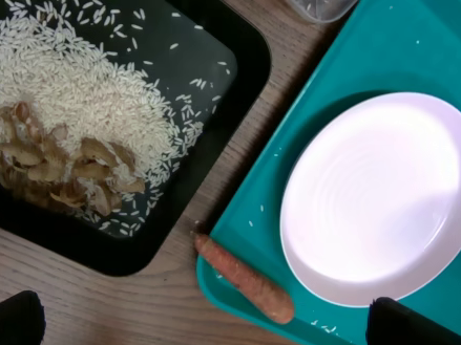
To close up the packing gap between the gripper and the carrot, which direction should the carrot be pushed, as seen from the camera, right or left? -> left
Ignoring the half of the frame that the white plate located at (386, 188) is missing from, which half remains to look at, right or left? -> right
Were the carrot moved across to the gripper's other side, would it appear left of the gripper in the image? -> yes
